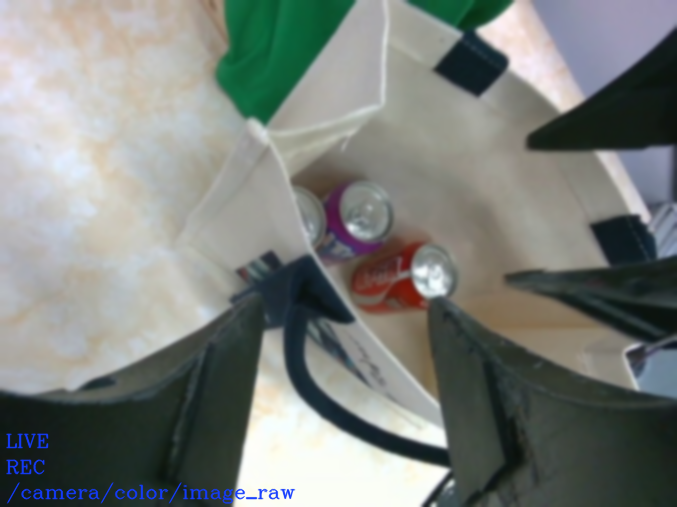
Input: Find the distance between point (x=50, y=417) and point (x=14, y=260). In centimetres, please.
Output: 37.8
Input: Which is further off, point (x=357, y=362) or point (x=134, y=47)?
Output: point (x=134, y=47)
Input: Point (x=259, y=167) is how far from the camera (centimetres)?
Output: 19.9
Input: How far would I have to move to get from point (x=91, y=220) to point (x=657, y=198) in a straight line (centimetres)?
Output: 94.2
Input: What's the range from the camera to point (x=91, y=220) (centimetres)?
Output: 36.6
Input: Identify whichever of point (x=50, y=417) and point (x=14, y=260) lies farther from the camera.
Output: point (x=14, y=260)
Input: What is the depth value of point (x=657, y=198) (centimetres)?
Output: 79.4
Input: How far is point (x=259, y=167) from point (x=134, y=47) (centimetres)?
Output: 31.6
